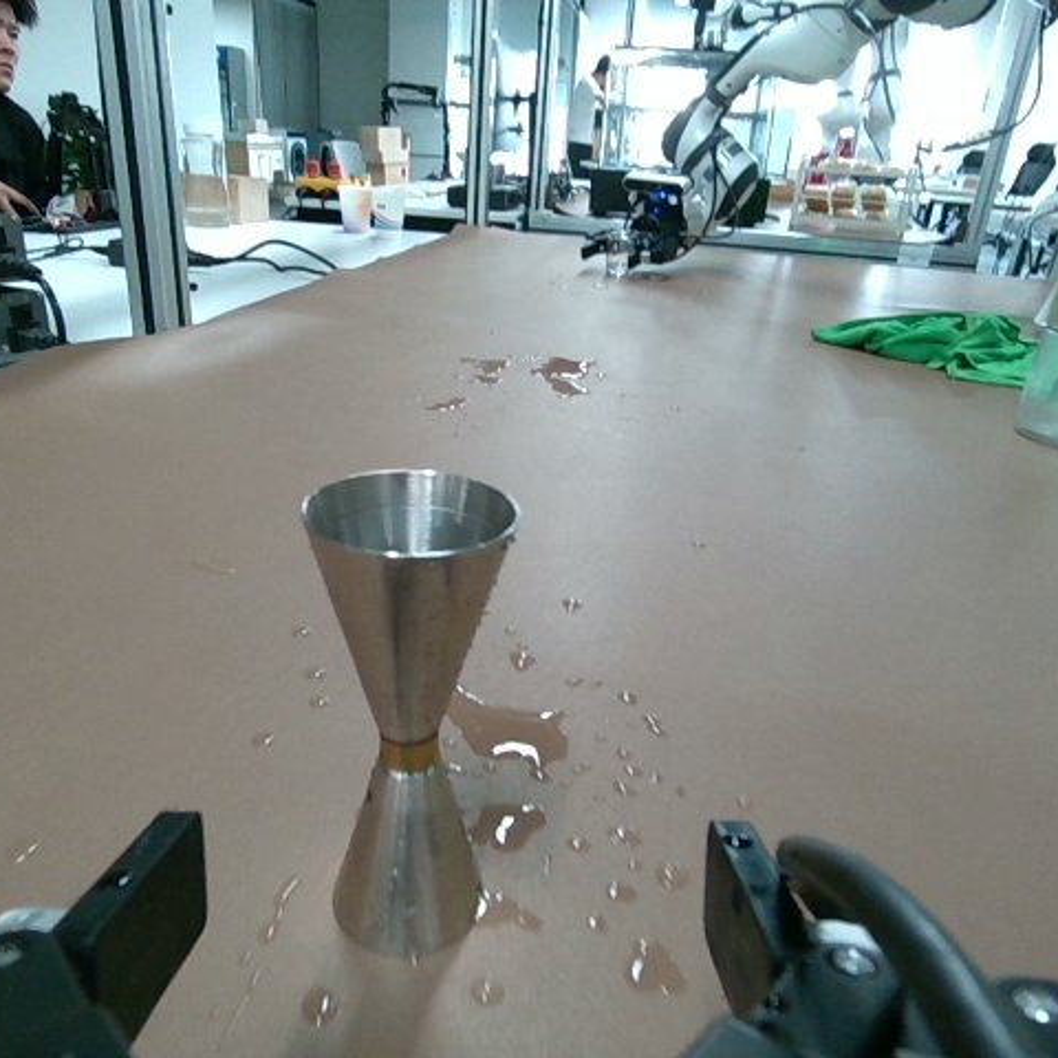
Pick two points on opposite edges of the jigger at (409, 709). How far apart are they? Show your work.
Real span ≈ 12.6 cm
Endpoints: (409, 470), (409, 955)
Span in the image = 955 − 470 = 485 px
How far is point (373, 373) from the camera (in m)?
0.732
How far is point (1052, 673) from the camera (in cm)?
36.0
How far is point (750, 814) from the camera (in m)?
0.273
